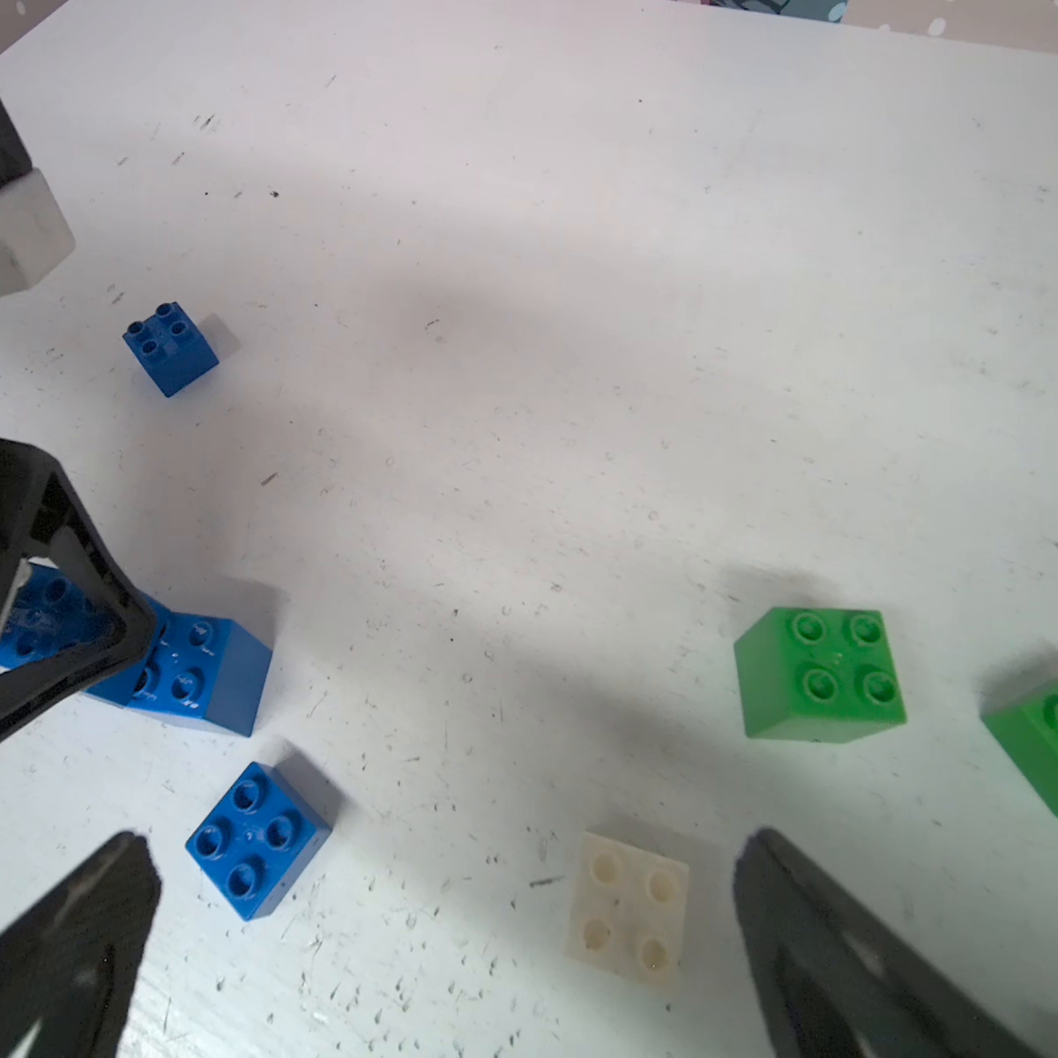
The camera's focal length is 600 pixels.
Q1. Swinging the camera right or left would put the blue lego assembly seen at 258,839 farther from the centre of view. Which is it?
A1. right

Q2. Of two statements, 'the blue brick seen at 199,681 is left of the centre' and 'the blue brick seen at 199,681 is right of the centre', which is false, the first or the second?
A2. the second

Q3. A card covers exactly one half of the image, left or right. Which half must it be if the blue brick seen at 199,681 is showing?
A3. right

